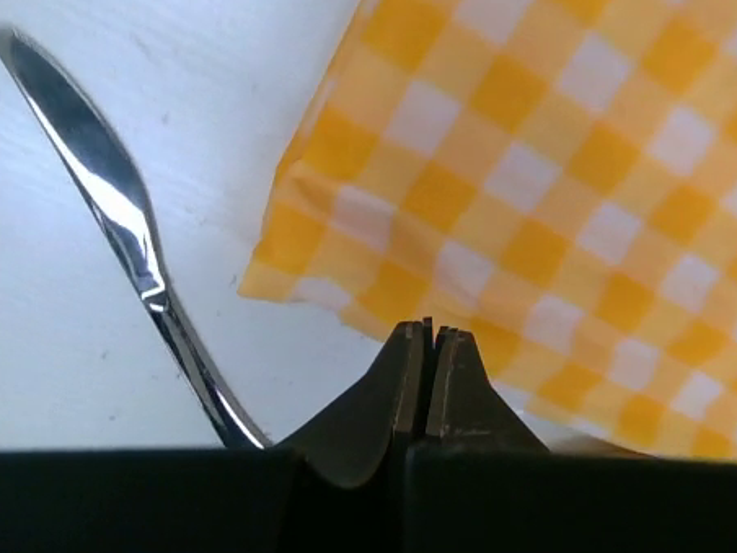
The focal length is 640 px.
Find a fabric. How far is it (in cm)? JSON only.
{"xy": [641, 129], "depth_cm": 27.3}
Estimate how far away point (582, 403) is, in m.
0.32
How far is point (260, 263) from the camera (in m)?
0.24
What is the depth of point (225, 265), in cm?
27.2
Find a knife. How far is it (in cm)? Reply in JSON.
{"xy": [101, 167], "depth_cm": 24.4}
